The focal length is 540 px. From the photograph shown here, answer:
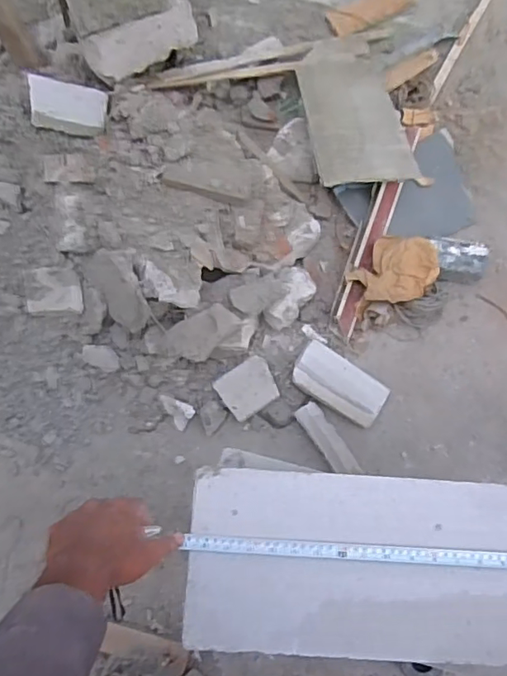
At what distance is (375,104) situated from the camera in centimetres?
119.9

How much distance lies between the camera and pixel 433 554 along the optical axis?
55.4 centimetres

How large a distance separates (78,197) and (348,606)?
86.1 centimetres

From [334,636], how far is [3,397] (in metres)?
0.866

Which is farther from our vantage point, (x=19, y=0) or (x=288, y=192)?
(x=19, y=0)

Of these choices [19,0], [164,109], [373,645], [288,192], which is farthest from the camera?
[19,0]

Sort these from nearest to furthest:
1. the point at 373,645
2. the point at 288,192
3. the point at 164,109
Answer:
the point at 373,645
the point at 164,109
the point at 288,192

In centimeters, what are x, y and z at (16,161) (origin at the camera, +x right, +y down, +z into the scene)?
(-42.8, -31.1, 109.9)

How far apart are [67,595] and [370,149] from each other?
103.2 cm

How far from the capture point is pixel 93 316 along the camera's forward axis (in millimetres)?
1102

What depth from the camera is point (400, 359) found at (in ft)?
3.687

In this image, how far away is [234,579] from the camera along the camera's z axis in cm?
57.2

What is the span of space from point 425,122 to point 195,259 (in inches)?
25.97

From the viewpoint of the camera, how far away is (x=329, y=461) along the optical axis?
105.0 centimetres

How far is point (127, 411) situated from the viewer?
1147 mm

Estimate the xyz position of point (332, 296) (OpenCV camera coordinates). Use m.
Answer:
(0.171, -0.084, 1.179)

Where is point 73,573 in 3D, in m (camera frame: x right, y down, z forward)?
(-0.149, 0.195, 0.435)

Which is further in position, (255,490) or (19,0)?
(19,0)

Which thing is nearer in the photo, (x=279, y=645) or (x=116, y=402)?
(x=279, y=645)

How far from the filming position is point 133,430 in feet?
3.727

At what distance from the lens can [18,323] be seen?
3.575ft

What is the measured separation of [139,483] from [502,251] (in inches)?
36.09

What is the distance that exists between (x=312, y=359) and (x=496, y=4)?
3.323 feet
